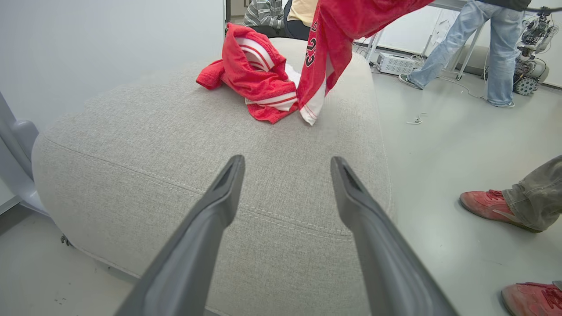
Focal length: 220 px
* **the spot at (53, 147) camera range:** 275 millimetres.
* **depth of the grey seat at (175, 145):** 266 millimetres.
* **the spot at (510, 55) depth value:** 1460 millimetres.
